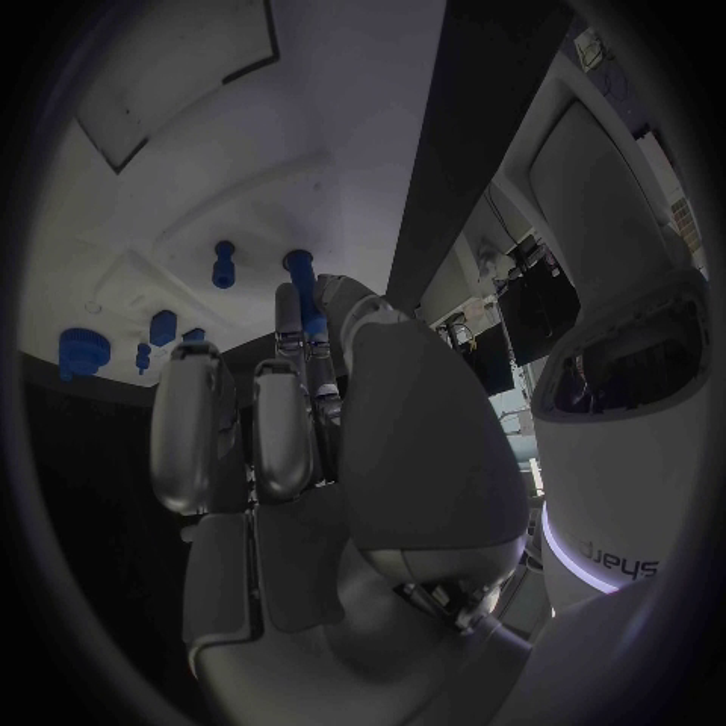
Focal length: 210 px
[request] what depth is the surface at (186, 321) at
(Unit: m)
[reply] I'd say 0.14 m.
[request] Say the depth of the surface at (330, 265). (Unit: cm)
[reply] Its depth is about 16 cm.
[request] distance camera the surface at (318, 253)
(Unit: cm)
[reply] Depth: 14 cm.
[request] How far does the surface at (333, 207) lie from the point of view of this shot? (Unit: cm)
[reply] Its depth is about 11 cm.
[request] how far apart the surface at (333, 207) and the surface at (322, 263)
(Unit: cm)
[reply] 5 cm
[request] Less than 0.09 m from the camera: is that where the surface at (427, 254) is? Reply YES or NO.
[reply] NO
